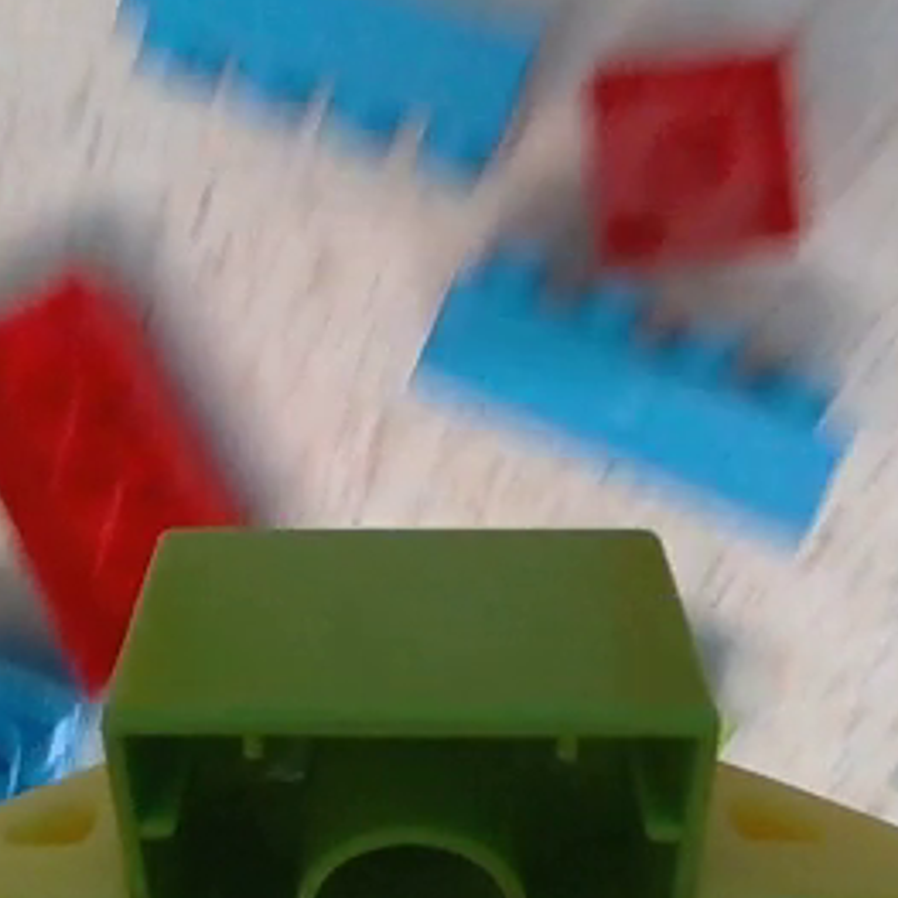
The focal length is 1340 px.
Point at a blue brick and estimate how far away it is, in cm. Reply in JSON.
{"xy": [735, 431], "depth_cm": 19.8}
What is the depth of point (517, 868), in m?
0.074
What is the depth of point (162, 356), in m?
0.241
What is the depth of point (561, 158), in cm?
23.1
